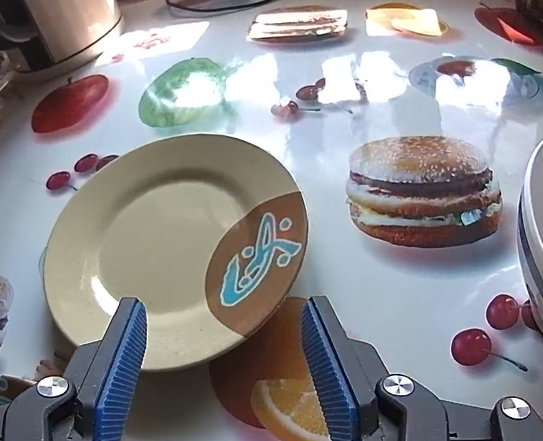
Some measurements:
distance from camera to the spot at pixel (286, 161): 0.251 m
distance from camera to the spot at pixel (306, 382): 0.173 m
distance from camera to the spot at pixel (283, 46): 0.331 m
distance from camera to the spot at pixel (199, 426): 0.166 m
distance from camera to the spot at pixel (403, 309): 0.187 m
